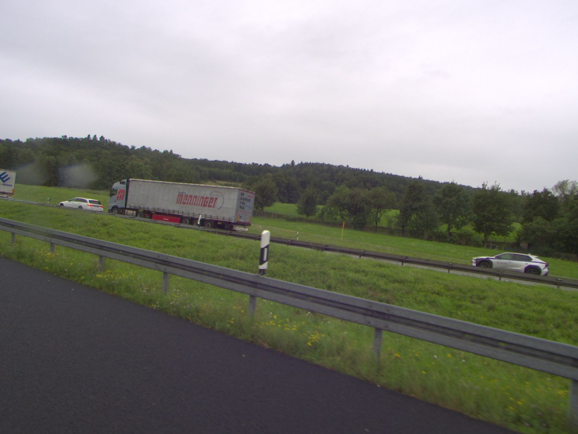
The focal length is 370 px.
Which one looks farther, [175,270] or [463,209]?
[463,209]

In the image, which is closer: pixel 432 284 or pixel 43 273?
pixel 43 273

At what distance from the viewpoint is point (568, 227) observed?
60653 millimetres

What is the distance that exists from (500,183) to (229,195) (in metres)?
58.5

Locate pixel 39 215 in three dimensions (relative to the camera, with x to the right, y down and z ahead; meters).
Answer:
(-11.48, -0.04, 17.54)

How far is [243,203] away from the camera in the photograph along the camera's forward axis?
3236 centimetres

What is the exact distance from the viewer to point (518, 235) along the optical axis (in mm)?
74046

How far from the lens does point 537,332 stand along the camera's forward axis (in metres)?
6.71

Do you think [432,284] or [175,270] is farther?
[432,284]

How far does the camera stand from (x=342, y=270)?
1051cm

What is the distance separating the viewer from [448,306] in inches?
301

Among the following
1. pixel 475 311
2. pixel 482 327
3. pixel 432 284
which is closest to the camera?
pixel 482 327

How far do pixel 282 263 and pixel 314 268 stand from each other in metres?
0.97

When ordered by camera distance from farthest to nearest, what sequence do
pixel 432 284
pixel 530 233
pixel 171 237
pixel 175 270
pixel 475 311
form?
1. pixel 530 233
2. pixel 171 237
3. pixel 432 284
4. pixel 475 311
5. pixel 175 270

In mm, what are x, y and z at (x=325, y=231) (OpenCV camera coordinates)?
(5508, 2133, 55287)

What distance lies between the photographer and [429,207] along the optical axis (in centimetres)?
6353

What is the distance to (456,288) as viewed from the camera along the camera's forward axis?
352 inches

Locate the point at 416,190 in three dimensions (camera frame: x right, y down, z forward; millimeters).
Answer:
(22636, -4429, 65466)

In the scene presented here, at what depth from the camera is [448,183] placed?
69.8 metres

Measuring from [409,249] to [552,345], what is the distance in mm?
42163

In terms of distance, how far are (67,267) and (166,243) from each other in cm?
507

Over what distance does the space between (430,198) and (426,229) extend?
992 cm

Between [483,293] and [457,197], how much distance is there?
209 ft
